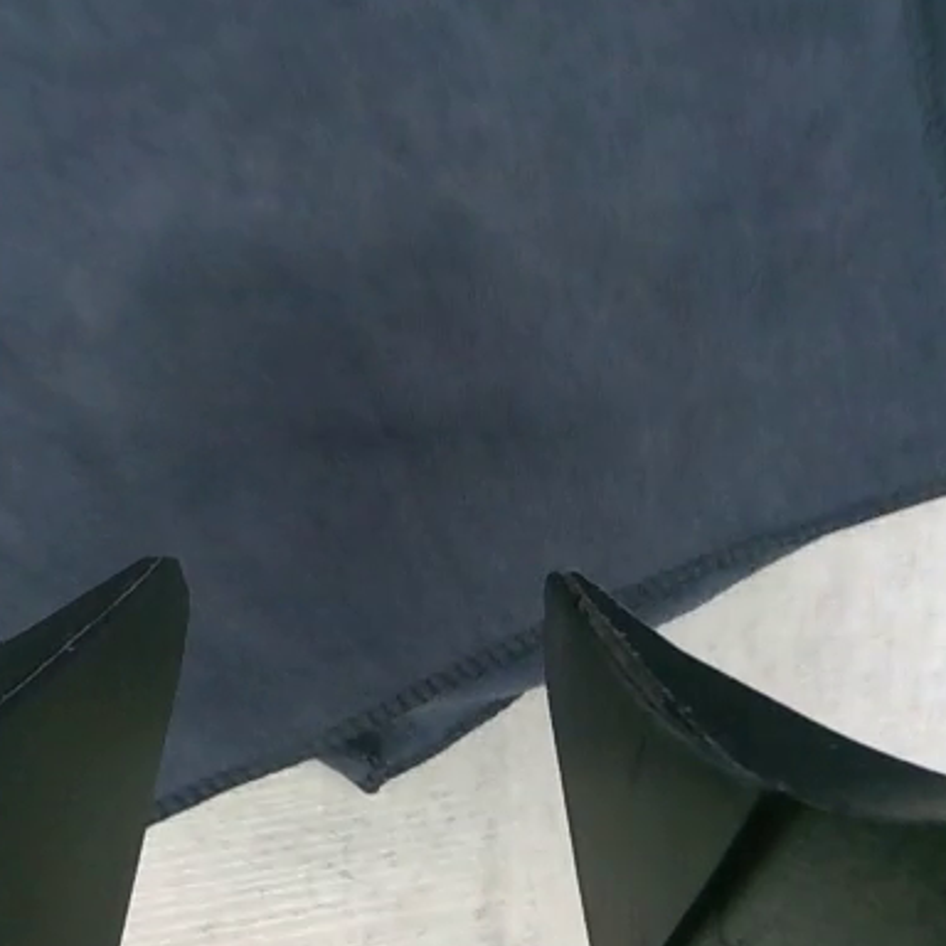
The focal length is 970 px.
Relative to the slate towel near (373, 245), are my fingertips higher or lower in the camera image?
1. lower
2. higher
1
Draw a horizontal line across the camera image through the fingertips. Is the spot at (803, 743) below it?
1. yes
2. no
1
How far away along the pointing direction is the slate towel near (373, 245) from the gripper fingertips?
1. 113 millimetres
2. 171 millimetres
1
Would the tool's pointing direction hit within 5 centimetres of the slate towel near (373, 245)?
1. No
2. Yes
2
